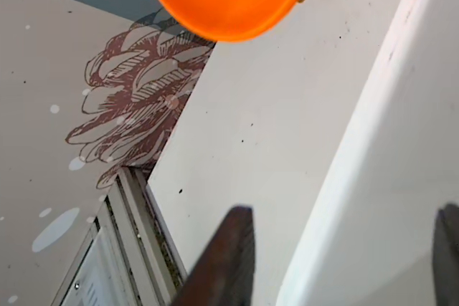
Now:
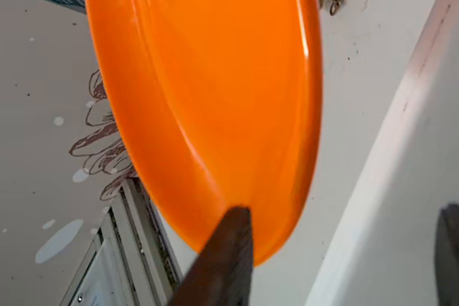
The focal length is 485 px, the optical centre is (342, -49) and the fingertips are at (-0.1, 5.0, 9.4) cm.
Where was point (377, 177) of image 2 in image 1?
[365, 124]
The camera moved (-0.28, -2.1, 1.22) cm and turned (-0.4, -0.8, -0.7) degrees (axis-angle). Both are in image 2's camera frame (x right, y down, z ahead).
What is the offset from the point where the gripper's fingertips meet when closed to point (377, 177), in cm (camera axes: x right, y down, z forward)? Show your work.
Match in image 1: (365, 124)
Lens distortion: small
With the camera's turn undone = (365, 124) rotated by (0.4, 0.8, 0.7) degrees = (370, 121)
Disparity in y = 121 − 177 = -56 px
Pixels from centre = 121 − (-49) = 170 px
Depth = (focal length × move down − pixels from centre × move ahead) ÷ disparity = (485 × (-2.1) − 170 × 1.22) ÷ (-56) = (-1018.5 − 207.4) ÷ (-56) = -1225.9 ÷ (-56) = 21.9 cm
Right of the camera ≈ 1.6 cm
Down from the camera ≈ 9.6 cm
Offset = (right, down, depth) − fingertips = (1.6, 9.6, 21.9) − (-0.1, 5.0, 9.4) = (1.7, 4.6, 12.5) cm
Between the fingers? no
